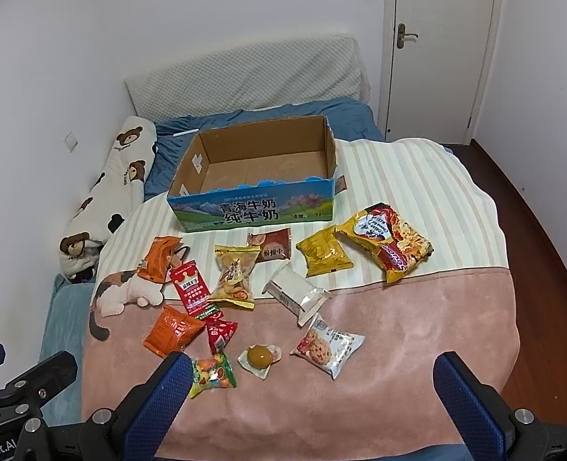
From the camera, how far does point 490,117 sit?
1757 millimetres

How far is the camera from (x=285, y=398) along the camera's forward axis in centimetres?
40.5

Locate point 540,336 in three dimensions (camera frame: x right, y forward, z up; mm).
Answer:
(1352, 990, -508)

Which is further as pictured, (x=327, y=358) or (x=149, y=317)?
(x=149, y=317)

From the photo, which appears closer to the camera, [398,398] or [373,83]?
[398,398]

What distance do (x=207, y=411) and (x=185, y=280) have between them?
0.252 meters

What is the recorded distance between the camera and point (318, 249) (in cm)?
53.4

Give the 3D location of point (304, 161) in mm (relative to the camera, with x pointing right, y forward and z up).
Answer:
(50, 720, 176)

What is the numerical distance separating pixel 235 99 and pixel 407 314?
174.0 cm

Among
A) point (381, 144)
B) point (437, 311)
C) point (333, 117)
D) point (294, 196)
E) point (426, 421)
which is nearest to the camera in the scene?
point (426, 421)

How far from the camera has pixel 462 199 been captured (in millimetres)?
547

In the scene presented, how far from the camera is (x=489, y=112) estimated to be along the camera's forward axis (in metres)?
1.753

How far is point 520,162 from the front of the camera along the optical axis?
5.022 feet

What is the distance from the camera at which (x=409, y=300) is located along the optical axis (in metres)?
0.451

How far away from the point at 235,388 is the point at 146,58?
6.400 feet

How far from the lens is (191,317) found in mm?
493

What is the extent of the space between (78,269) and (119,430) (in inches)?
48.43

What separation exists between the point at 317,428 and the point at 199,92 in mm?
1898

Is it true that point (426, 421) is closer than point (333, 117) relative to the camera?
Yes

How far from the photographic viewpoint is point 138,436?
0.068 meters

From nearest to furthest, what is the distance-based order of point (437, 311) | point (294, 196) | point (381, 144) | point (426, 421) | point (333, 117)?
point (426, 421) < point (437, 311) < point (294, 196) < point (381, 144) < point (333, 117)

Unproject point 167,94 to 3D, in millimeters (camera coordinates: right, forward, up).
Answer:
(-778, 1668, 920)

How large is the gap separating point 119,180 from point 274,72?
111.4cm
